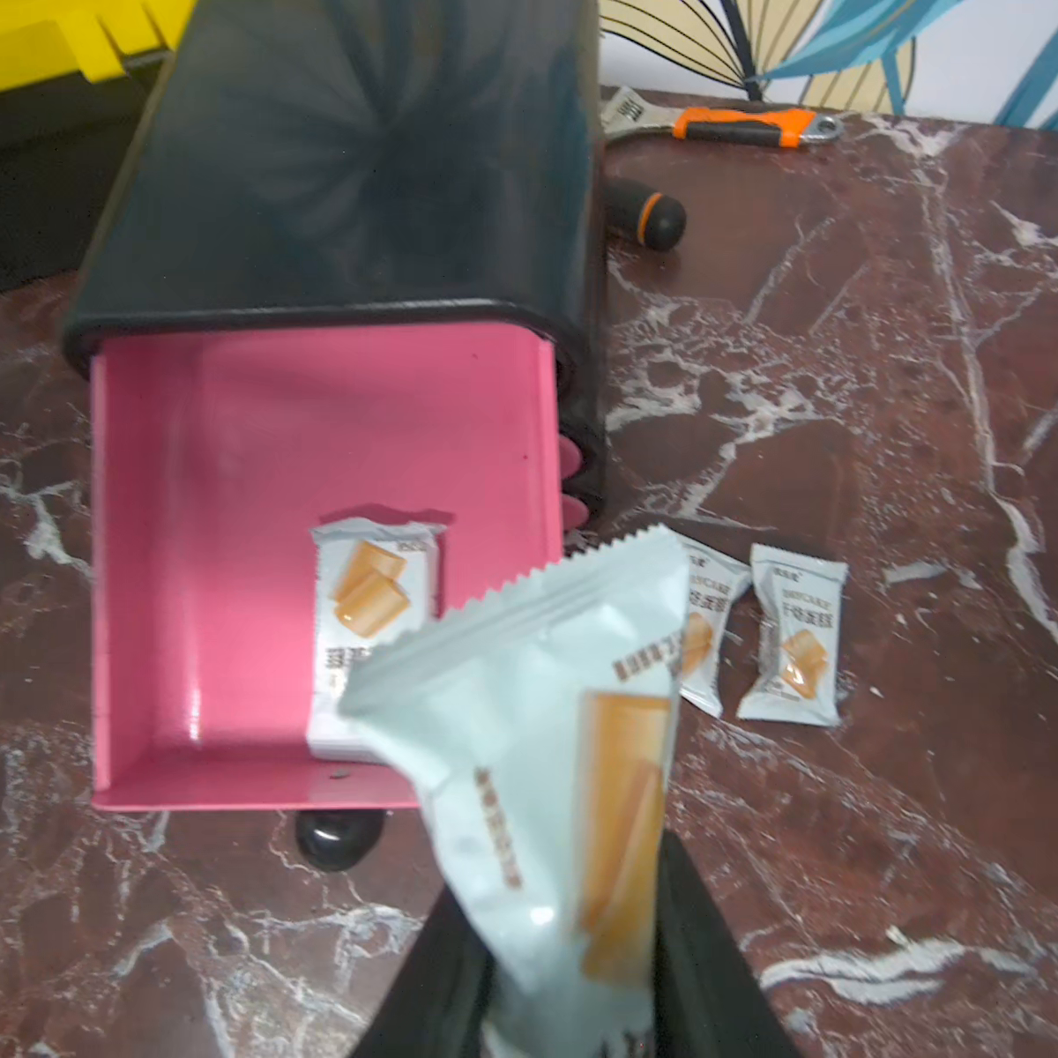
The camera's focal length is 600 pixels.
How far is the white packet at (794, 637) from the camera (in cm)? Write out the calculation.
True size ≈ 8.0 cm
Edges: (787, 720), (801, 555)
Size in the image = √((801 − 787)² + (720 − 555)²) = 166 px
Distance from the camera = focal length × true size / size in the image = 600 × 8.0 / 166 = 28.9 cm
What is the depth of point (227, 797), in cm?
20.3
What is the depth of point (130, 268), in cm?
21.0
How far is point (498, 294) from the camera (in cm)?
18.9
